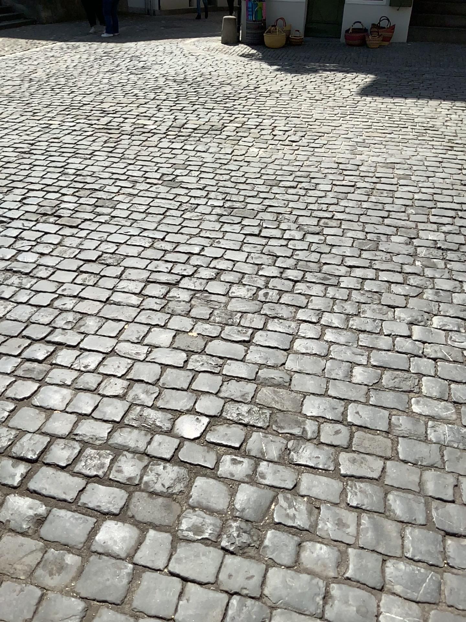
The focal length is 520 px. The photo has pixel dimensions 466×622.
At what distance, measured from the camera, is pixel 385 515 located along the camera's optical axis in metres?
1.72

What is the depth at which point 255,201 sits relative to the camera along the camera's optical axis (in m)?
3.79

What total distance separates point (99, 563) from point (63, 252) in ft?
6.83

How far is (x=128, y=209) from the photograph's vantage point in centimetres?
373

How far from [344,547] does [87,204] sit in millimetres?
3025

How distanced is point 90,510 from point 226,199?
102 inches

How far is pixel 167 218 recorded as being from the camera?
3586mm

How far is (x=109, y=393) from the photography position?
2178mm

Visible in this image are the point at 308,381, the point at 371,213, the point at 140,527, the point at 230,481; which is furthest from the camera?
the point at 371,213

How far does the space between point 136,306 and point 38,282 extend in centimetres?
64

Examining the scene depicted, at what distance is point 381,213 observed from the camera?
3.67 m

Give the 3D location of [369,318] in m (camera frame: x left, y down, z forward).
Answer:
(-0.69, 0.05, 2.62)

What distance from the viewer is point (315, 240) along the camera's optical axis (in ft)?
11.0

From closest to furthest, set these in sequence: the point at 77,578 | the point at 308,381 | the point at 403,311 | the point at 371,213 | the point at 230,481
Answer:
the point at 77,578 → the point at 230,481 → the point at 308,381 → the point at 403,311 → the point at 371,213

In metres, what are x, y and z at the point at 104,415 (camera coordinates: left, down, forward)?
(0.52, 0.43, 2.08)

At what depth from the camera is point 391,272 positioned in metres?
3.01

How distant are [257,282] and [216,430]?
43.4 inches

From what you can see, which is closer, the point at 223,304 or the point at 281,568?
the point at 281,568

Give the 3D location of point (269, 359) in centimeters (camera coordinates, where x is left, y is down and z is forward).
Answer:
(-16, 23, 238)

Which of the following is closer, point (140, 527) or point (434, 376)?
point (140, 527)

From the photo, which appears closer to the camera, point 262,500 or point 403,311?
point 262,500

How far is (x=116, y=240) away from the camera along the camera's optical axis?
10.9ft

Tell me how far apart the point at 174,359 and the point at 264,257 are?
1056 mm
